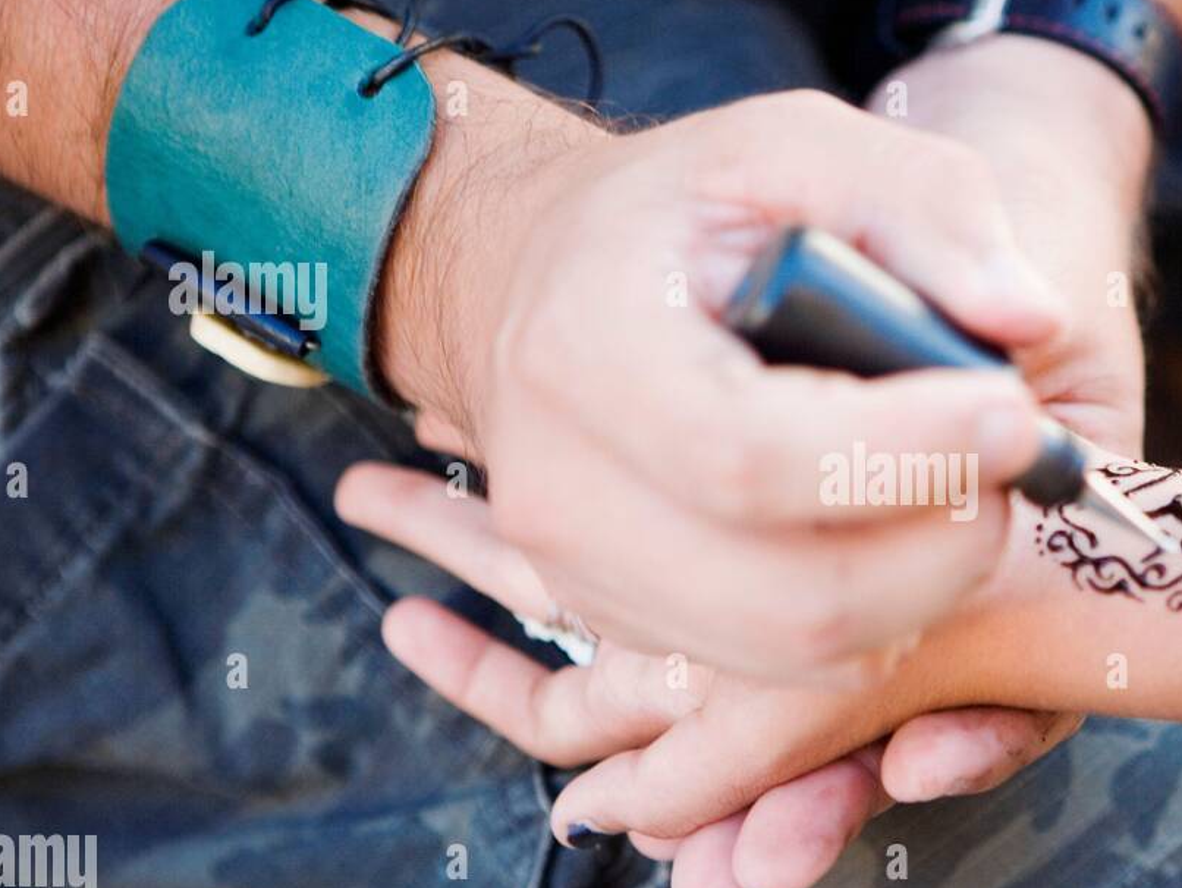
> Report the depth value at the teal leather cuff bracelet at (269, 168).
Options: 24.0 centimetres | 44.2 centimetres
44.2 centimetres
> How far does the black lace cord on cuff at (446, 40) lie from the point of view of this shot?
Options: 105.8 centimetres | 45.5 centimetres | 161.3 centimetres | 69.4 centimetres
45.5 centimetres
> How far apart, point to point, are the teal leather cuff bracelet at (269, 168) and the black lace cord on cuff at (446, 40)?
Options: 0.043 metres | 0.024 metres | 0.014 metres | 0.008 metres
0.043 metres
